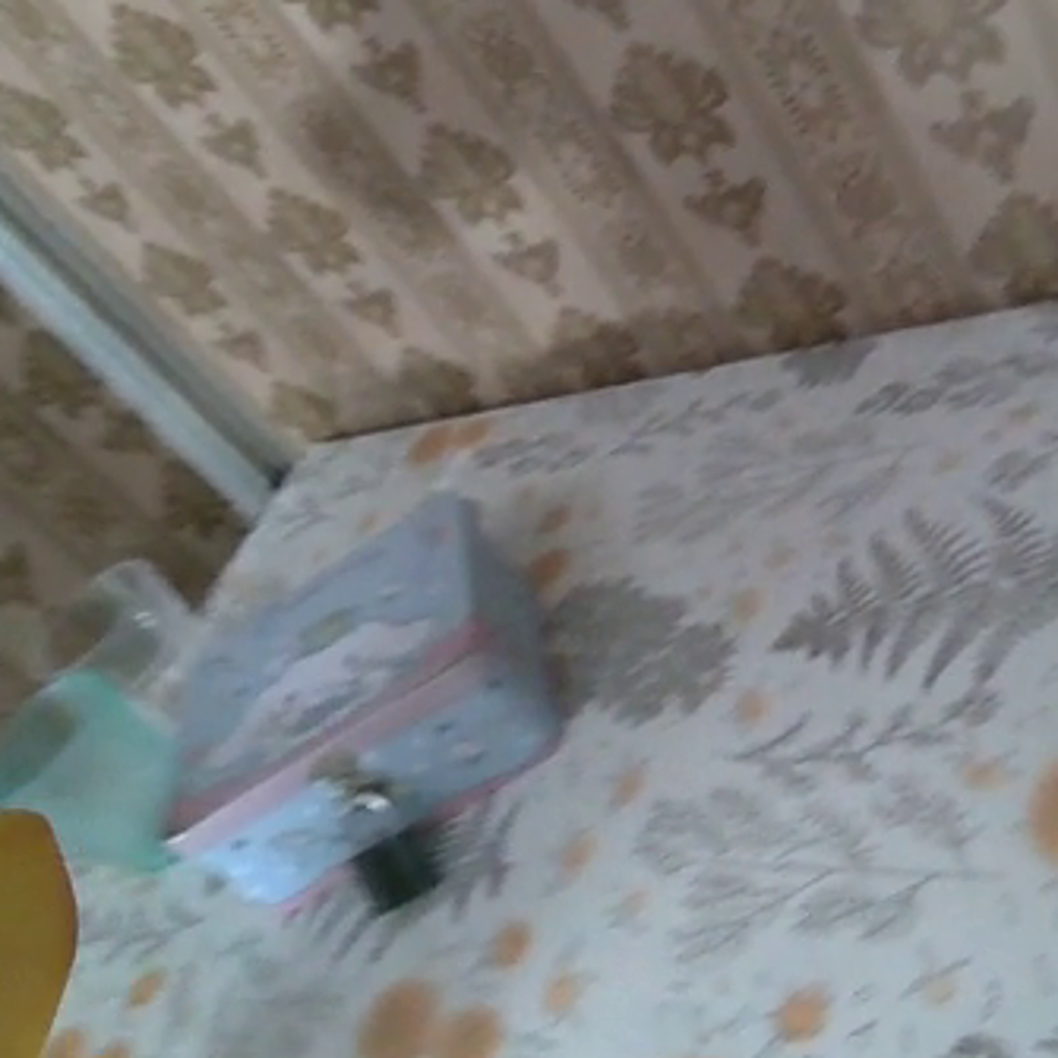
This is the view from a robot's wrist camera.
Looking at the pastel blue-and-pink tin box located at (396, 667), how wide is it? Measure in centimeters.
18.6

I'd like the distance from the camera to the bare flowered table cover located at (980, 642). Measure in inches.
19.1

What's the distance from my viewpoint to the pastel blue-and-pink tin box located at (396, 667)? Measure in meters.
0.545

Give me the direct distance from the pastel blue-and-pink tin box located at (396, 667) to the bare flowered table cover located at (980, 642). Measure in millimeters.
252

